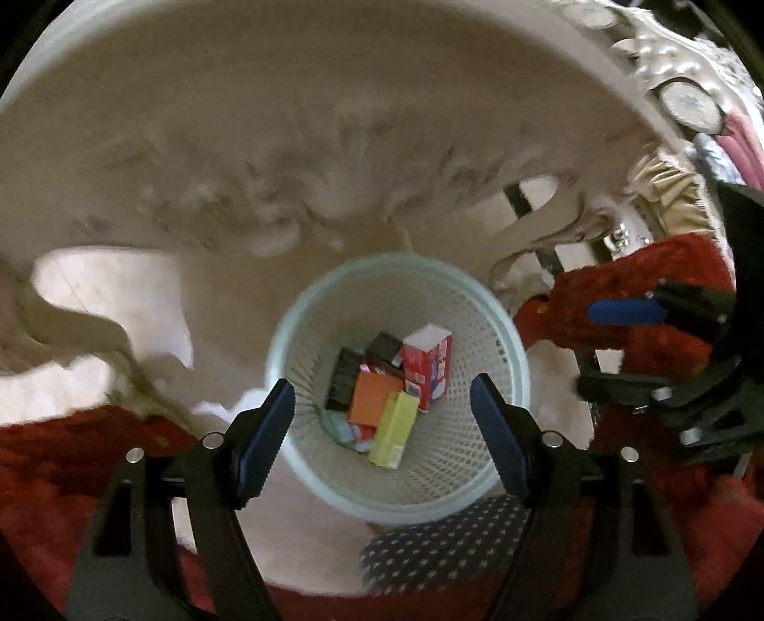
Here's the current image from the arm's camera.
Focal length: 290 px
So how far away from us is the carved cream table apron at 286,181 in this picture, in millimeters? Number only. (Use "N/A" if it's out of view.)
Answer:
154
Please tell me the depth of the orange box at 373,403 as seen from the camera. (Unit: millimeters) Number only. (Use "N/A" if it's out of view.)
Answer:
351
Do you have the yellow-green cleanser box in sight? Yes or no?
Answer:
Yes
